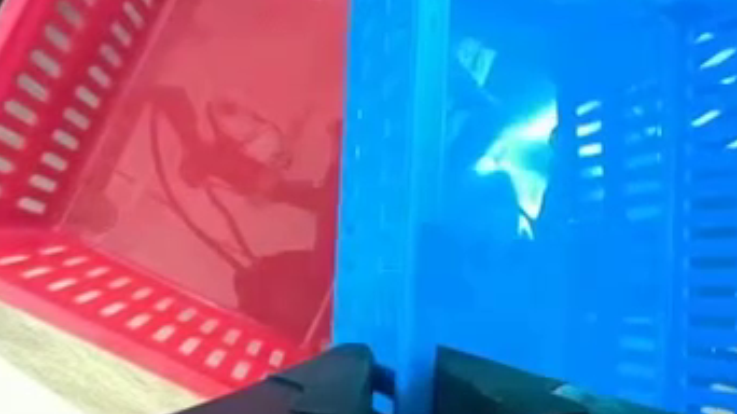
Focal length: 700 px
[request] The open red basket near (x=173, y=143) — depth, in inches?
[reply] 8.6
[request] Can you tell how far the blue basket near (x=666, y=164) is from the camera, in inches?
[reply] 8.1
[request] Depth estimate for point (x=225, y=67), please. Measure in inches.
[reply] 8.8
